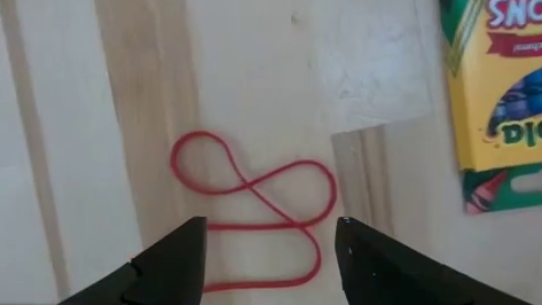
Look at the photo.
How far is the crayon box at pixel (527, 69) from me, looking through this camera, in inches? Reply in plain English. The range from the camera to the crayon box at pixel (527, 69) is 5.9 inches.
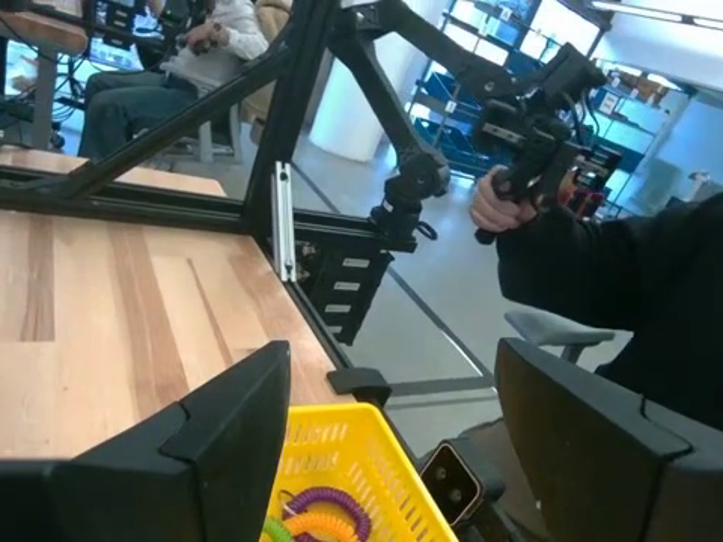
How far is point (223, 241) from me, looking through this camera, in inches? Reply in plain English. The range from the camera to point (223, 241) is 24.1 inches.
